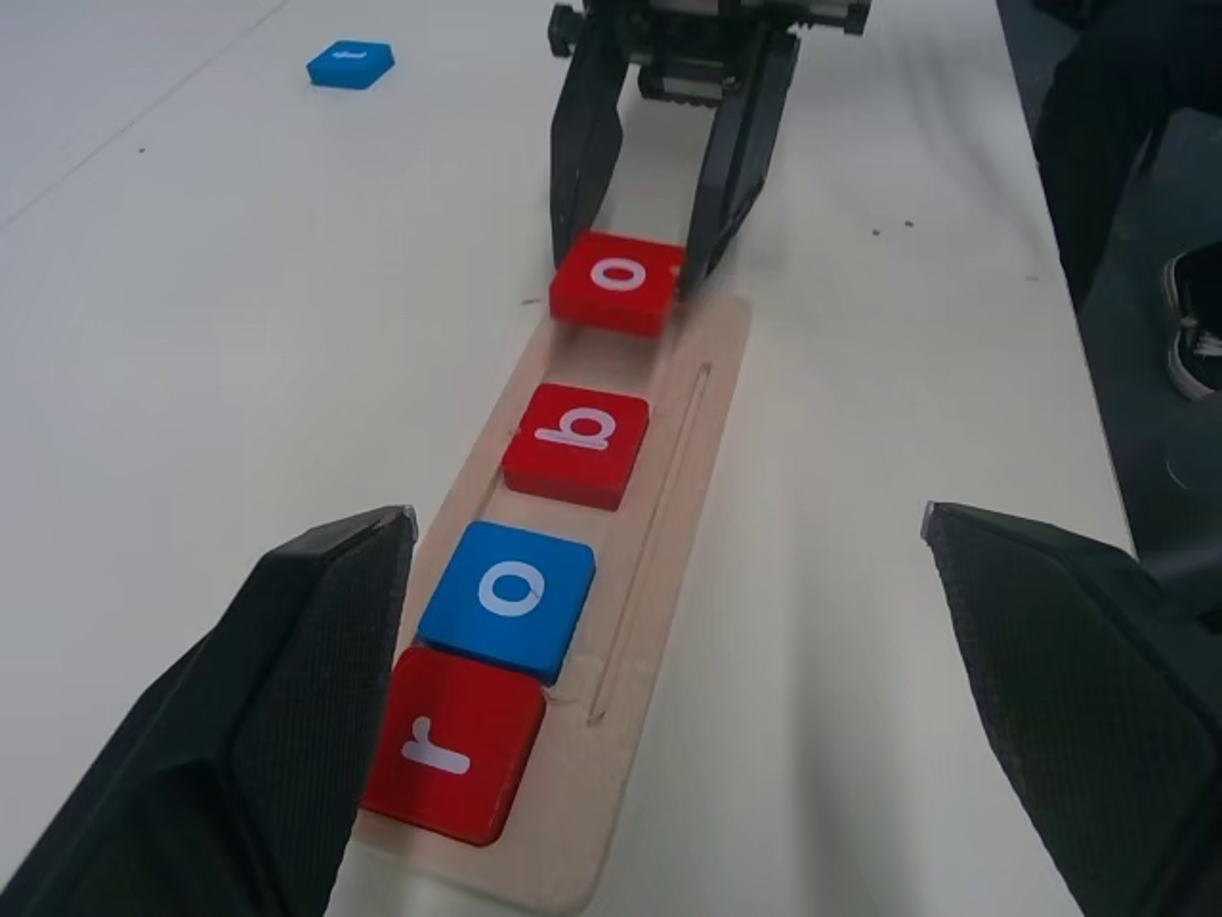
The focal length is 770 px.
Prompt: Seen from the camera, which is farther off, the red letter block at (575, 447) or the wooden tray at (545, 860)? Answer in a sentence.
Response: Out of the red letter block at (575, 447) and the wooden tray at (545, 860), the one further from the camera is the red letter block.

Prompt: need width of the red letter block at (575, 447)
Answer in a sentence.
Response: The real-world width of the red letter block at (575, 447) is close to 2.9 cm.

